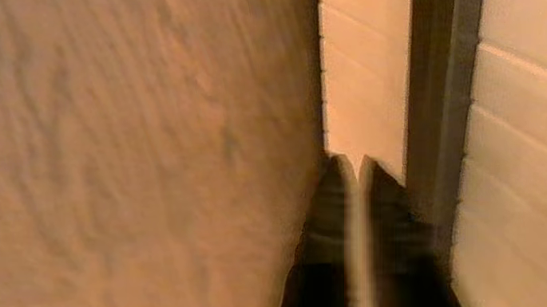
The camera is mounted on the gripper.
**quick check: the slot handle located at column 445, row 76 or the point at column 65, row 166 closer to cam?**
slot handle located at column 445, row 76

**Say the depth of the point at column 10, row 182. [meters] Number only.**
0.462

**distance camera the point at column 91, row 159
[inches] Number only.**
19.1

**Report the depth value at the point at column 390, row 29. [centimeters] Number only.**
26.5

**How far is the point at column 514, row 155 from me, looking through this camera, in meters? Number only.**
0.186

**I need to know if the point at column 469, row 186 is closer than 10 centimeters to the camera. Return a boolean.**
False

